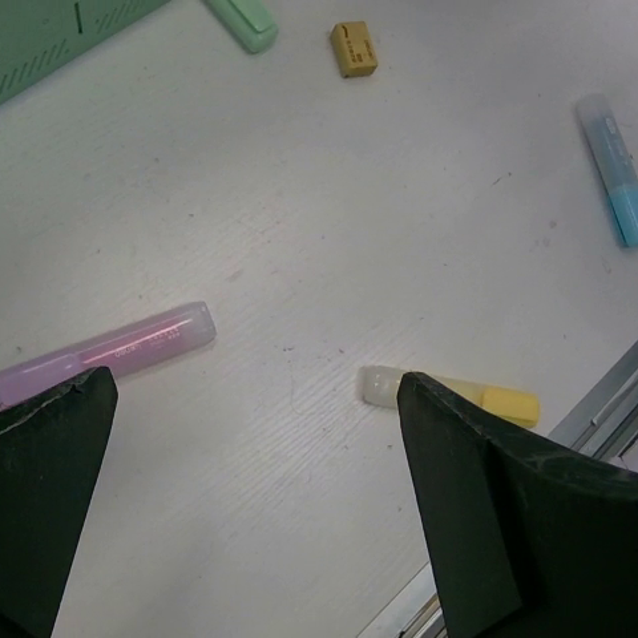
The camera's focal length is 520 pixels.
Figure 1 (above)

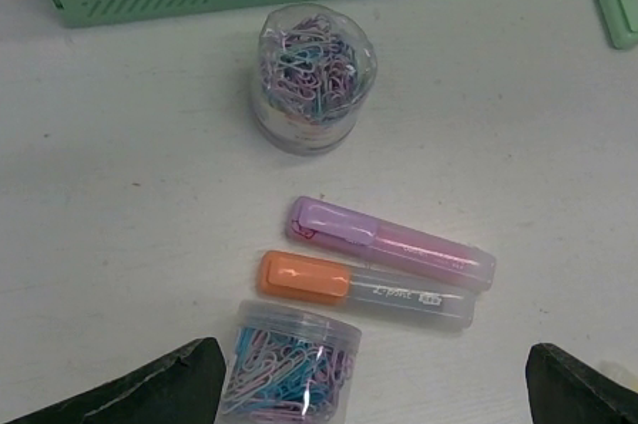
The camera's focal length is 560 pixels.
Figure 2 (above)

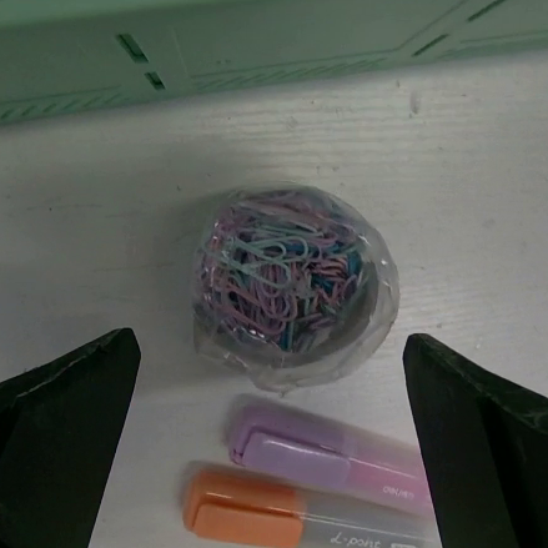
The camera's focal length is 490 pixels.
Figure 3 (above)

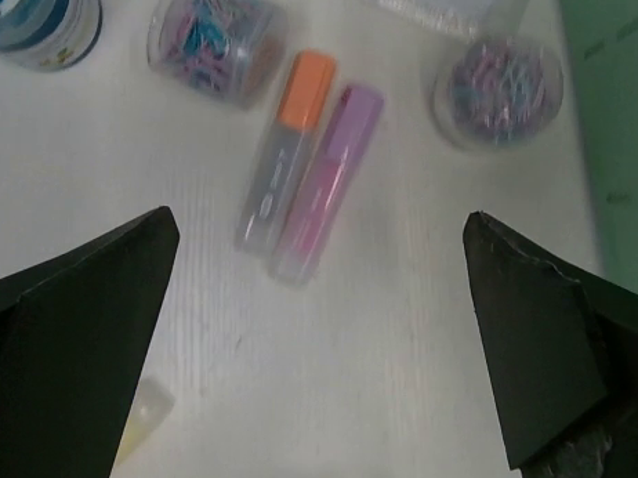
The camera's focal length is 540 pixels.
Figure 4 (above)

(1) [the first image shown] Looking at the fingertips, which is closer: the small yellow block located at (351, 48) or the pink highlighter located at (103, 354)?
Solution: The pink highlighter.
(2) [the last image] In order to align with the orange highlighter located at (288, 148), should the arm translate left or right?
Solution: Left.
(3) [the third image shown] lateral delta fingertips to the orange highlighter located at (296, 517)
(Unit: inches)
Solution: 0.4 inches to the right.
